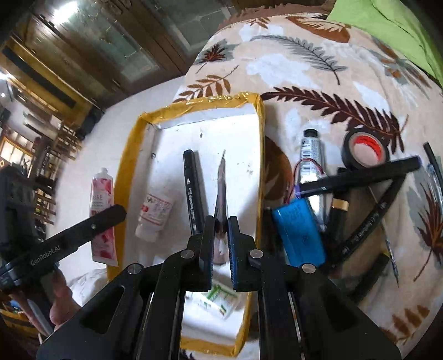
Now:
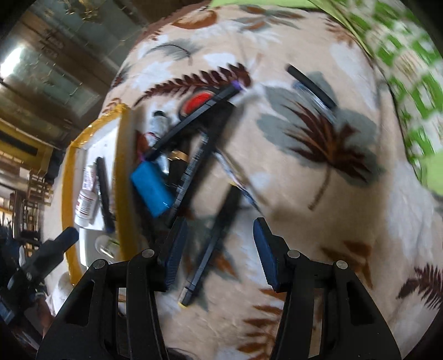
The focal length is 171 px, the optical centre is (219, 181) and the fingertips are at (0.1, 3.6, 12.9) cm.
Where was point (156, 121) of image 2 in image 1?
[314, 144]
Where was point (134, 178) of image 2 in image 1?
[280, 212]
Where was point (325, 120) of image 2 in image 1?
[438, 209]
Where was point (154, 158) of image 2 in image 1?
[309, 195]
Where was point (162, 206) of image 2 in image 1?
[318, 262]
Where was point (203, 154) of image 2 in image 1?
[378, 218]
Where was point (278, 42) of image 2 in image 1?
[416, 107]
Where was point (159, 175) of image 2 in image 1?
[314, 220]
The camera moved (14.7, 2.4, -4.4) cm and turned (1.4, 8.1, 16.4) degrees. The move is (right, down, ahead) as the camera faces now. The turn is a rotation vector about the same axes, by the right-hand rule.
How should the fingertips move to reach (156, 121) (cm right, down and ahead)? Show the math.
Same point in image 1: (314, 144)
Lens distortion: too large to triangulate
Depth ≈ 21.1 cm
Right of the camera ≈ -8.5 cm
Down from the camera ≈ -8.1 cm
Offset = (right, down, depth) - fingertips = (-8.5, -8.1, 21.1) - (0.1, 3.6, 12.9) = (-8.6, -11.7, 8.2) cm
Between the fingers? no
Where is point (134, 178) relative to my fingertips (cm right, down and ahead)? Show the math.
Same point in image 1: (280, 212)
Lens distortion: too large to triangulate
Depth ≈ 19.5 cm
Right of the camera ≈ -10.6 cm
Down from the camera ≈ -0.4 cm
Offset = (right, down, depth) - fingertips = (-10.6, -0.4, 19.5) - (0.1, 3.6, 12.9) = (-10.7, -4.0, 6.6) cm
Between the fingers? no
